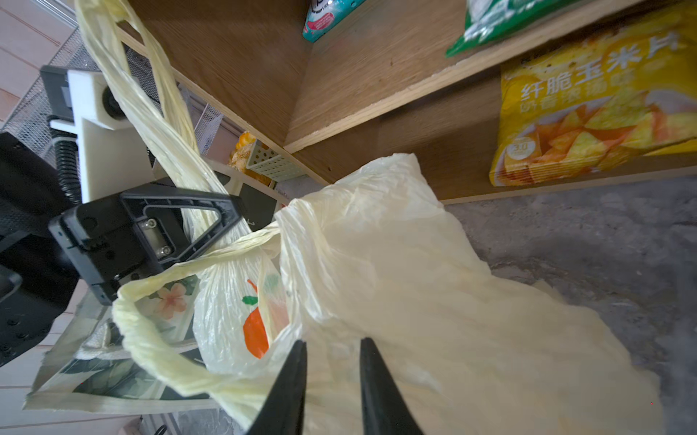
> Between saying the green snack packet located at column 494, row 17 is on the photo's right and saying it is on the photo's left, which is accurate, the first or the second?
The first.
> Are both of these false from the camera's view: 'the green snack packet located at column 494, row 17 is right of the gripper' and 'the gripper is left of the green snack packet located at column 494, row 17'?
No.
